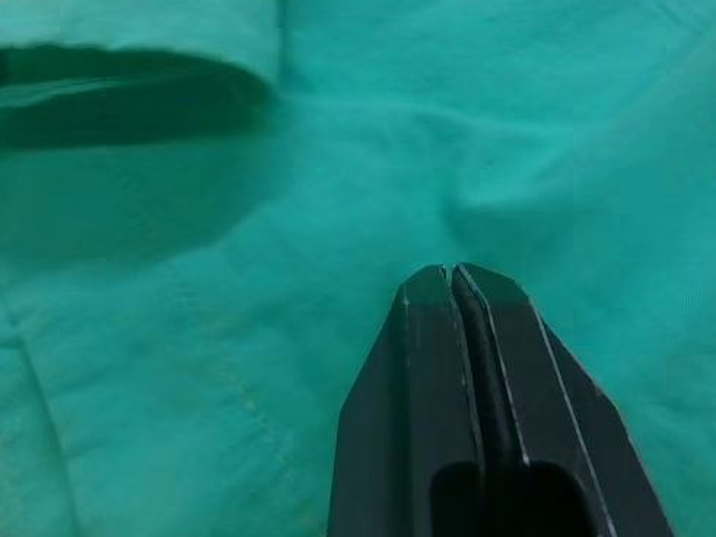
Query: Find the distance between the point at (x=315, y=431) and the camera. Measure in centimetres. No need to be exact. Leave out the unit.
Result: 8
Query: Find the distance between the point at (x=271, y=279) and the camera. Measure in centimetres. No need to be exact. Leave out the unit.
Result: 10
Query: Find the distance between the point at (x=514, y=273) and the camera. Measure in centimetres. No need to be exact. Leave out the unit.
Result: 10
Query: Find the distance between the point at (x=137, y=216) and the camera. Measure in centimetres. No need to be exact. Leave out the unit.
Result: 10
